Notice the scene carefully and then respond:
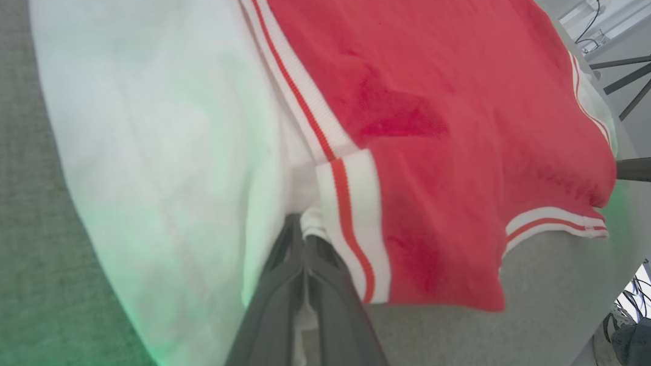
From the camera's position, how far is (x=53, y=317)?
0.204 feet

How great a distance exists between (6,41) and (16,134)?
28 mm

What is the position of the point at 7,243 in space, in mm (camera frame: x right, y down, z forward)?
(-71, 14, 60)

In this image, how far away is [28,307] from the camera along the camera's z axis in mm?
60

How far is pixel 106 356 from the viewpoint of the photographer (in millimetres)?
67

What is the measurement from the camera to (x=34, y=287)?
6.1cm

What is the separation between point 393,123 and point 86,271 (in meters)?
0.12

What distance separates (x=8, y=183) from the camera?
0.208 feet

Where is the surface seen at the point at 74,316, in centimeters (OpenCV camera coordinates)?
(-5.8, 3.1, 6.5)

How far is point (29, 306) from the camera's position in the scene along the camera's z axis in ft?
0.20

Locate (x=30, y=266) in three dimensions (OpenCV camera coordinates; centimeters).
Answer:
(-6.6, 1.9, 6.2)

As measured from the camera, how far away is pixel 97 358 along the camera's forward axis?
0.216 ft

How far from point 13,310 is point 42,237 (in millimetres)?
16

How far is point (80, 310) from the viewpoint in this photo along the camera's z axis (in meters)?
0.07

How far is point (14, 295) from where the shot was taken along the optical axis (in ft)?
0.19
